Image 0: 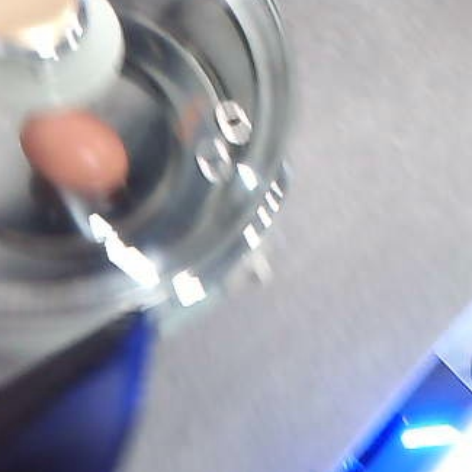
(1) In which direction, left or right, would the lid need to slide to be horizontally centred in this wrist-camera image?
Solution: right
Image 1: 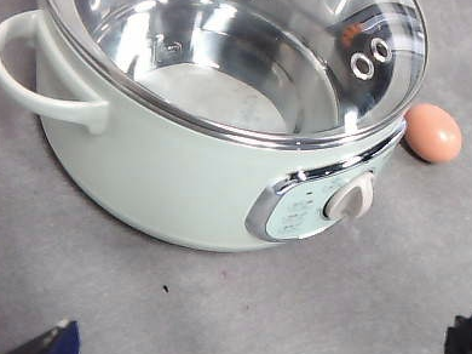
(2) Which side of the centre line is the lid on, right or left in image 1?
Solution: right
